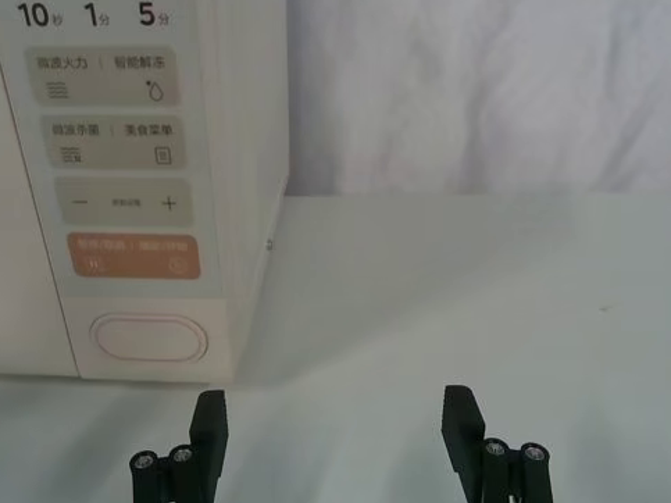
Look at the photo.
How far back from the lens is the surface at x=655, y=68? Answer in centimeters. 54.1 centimeters
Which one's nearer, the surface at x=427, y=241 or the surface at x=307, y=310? The surface at x=307, y=310
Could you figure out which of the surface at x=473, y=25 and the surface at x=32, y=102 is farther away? The surface at x=473, y=25
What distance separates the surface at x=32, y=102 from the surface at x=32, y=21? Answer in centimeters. 3.1 centimeters
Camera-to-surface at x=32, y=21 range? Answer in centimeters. 19.0 centimeters
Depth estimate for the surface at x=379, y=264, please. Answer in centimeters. 40.9 centimeters
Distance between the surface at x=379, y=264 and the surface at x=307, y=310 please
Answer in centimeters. 7.8 centimeters
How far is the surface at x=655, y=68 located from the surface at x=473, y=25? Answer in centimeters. 18.8 centimeters
